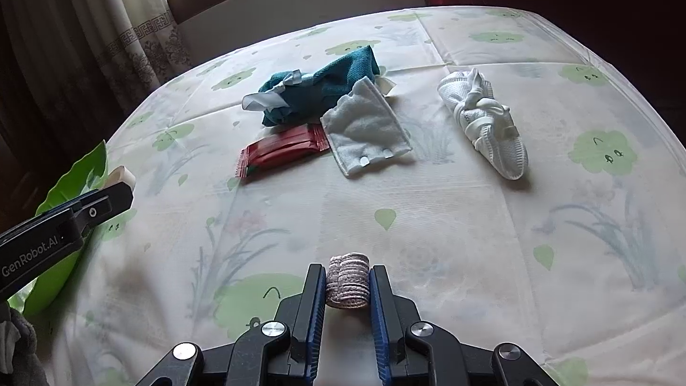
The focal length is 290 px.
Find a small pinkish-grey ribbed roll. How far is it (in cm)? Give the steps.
Location: (348, 286)
Edges: (347, 309), (348, 253)
Apparent size = √((348 − 347)² + (309 − 253)²) = 56 px
Actual size ≈ 2.4 cm
Depth = focal length × actual size ÷ apparent size = 290 × 2.4 ÷ 56 = 12.4 cm
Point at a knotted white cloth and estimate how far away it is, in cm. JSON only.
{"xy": [484, 120], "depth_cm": 14.8}
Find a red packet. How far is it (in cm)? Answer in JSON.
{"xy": [280, 153], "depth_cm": 19.7}
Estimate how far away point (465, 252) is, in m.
0.127
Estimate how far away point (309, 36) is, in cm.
40.0
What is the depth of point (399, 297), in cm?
9.7
